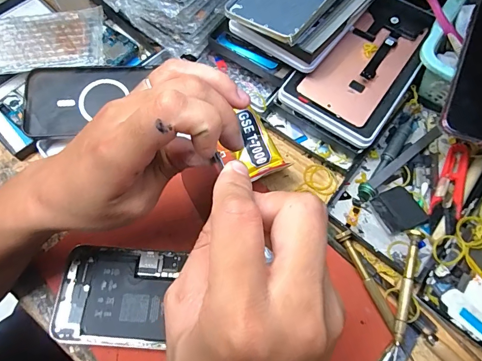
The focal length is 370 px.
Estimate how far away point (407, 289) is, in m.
0.299
